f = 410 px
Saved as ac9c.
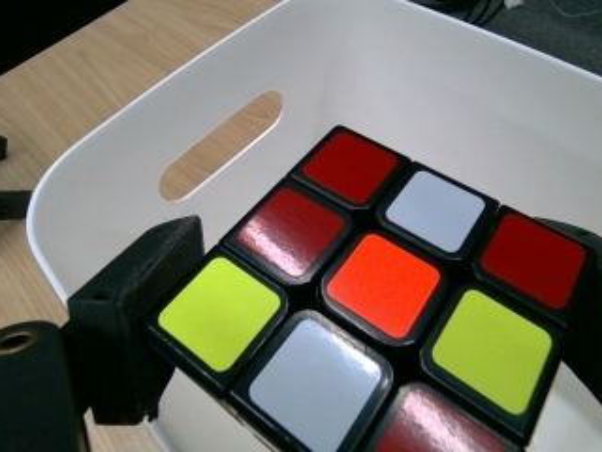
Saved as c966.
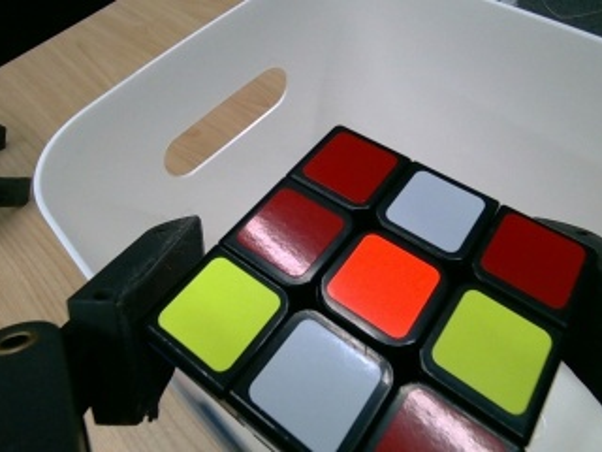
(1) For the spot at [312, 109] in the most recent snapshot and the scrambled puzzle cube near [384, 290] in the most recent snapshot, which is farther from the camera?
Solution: the spot at [312, 109] in the most recent snapshot
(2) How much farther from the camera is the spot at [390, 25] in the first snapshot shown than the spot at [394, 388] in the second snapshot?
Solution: 5.3 in
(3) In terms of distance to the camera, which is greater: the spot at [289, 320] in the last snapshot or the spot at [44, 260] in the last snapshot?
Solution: the spot at [44, 260] in the last snapshot
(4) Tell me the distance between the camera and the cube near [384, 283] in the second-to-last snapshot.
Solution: 2.7 in
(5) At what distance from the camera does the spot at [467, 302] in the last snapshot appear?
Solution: 2.6 in
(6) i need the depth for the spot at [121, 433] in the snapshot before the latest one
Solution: 9.9 in
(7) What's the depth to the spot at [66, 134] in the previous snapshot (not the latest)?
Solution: 15.6 in
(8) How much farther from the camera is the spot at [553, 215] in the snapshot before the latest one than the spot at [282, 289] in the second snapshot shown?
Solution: 5.0 in
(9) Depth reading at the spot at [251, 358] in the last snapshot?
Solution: 2.6 in
